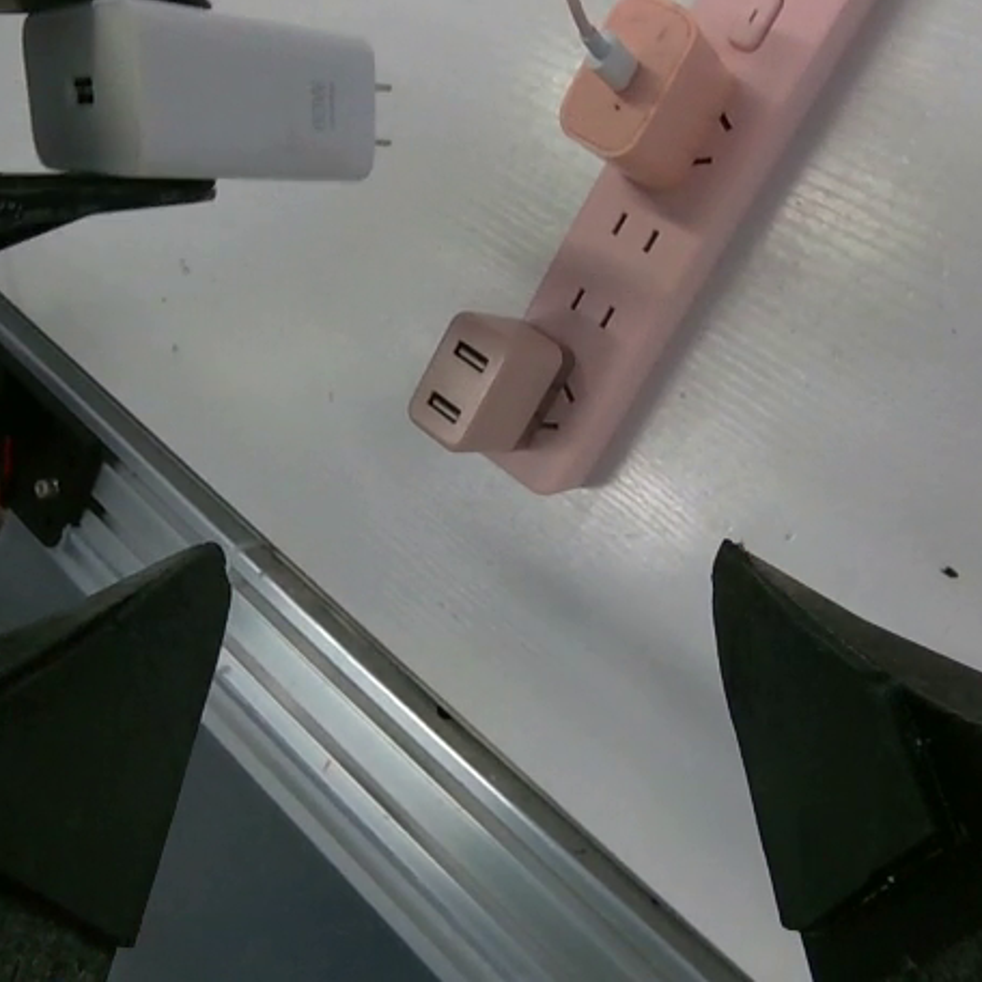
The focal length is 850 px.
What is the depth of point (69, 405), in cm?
46.1
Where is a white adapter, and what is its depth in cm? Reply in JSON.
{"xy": [145, 89], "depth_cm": 15.7}
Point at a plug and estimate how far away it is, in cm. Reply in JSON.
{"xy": [653, 125], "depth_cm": 23.2}
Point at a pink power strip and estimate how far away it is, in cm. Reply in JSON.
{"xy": [638, 255], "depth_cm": 27.4}
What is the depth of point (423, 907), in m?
0.358
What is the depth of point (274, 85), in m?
0.174
